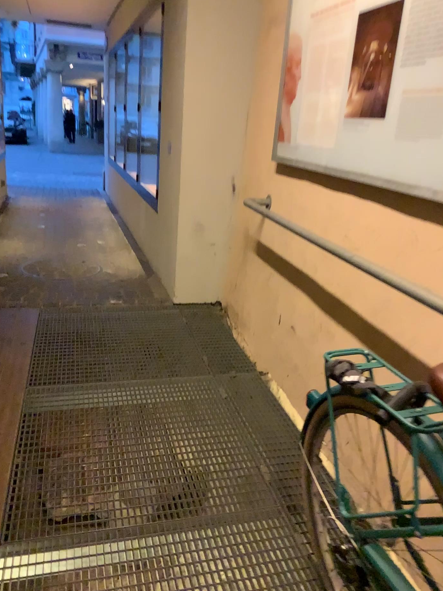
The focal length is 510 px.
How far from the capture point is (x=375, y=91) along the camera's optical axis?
6.13 ft

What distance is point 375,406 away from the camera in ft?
3.72

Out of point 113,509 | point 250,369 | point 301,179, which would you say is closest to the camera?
point 113,509

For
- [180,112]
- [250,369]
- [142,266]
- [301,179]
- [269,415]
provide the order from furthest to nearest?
[142,266] > [180,112] > [250,369] > [301,179] > [269,415]

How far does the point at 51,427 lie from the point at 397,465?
149cm

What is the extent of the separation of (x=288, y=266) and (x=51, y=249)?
2.77m

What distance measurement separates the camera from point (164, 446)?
6.93ft

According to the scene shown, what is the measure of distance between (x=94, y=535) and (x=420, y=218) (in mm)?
1484

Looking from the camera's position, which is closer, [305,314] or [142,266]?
[305,314]

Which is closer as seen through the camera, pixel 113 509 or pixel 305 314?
pixel 113 509

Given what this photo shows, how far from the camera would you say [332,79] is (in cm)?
221

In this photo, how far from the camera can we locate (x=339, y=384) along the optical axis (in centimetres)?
124

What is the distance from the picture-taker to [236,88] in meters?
3.39

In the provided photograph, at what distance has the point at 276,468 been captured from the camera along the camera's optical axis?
2025 millimetres

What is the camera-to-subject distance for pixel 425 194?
1621mm

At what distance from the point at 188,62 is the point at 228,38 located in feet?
1.00

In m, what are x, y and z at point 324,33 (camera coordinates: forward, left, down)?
(2.25, -0.46, -1.17)

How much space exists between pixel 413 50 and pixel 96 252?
11.8 feet

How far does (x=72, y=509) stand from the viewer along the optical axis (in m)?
1.74

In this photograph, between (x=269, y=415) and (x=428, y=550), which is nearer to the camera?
(x=428, y=550)

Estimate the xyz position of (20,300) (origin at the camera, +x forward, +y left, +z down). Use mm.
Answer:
(3619, 1436, 33)

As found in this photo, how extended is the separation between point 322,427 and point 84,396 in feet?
4.59

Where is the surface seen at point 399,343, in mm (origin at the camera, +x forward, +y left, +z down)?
(1774, -620, 167)
